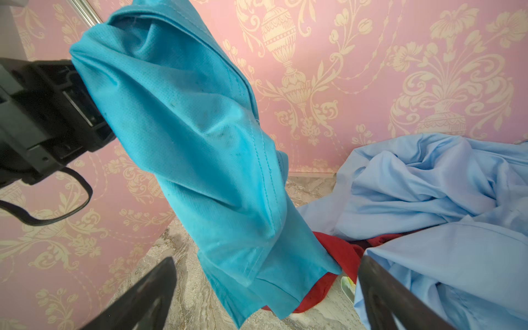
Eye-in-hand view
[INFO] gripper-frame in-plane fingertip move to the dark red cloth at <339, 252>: right: 5.0 inches; down: 7.1 inches
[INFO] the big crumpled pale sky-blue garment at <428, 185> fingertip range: 12.7 inches
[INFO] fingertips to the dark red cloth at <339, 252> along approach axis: 5.9 inches
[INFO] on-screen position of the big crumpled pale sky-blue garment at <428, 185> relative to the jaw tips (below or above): above
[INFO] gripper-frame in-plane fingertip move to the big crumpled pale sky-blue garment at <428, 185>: right: 10.2 inches; down: 2.9 inches
